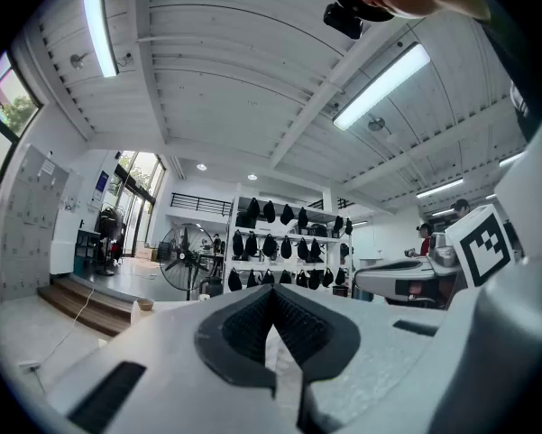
Seen from the camera, the point at (181, 136) lies at a depth of 1.9 meters.
In this image, the depth of the point at (335, 279) is roughly 1.8 meters.
The camera sees the point at (326, 268) at a depth of 1.9 meters.
From the viewpoint of this photo, the point at (309, 244) is 1.9 meters away.
The picture puts the point at (225, 197) at a depth of 7.2 meters.
A straight line from the point at (181, 136) to the point at (225, 197) would be 5.4 meters long.
The picture puts the point at (327, 145) at a depth of 2.0 meters.
The estimated depth of the point at (366, 171) from the camera is 2.5 meters.
